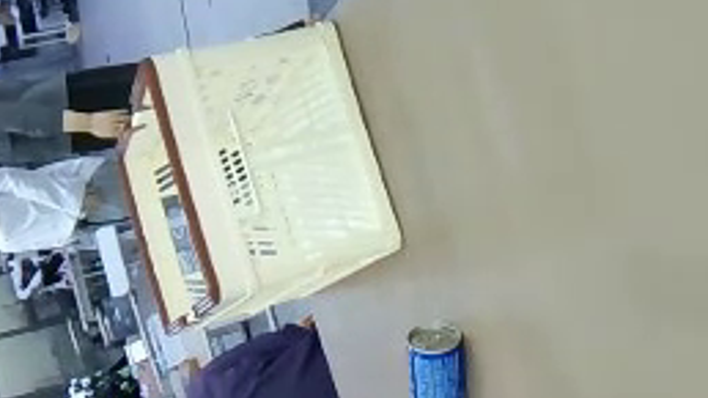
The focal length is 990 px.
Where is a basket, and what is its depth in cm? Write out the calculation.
Pixel: (256, 190)
Edge pixels: (210, 47), (290, 301)
Apparent size = √((290 − 210)² + (301 − 47)²) = 266 px
Actual size ≈ 26.8 cm
Distance from the camera = focal length × actual size ÷ apparent size = 990 × 26.8 ÷ 266 = 99.7 cm
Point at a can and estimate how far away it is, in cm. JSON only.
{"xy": [437, 347], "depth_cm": 92.2}
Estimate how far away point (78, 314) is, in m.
6.818
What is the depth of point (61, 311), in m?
6.804
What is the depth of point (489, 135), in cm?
79.8
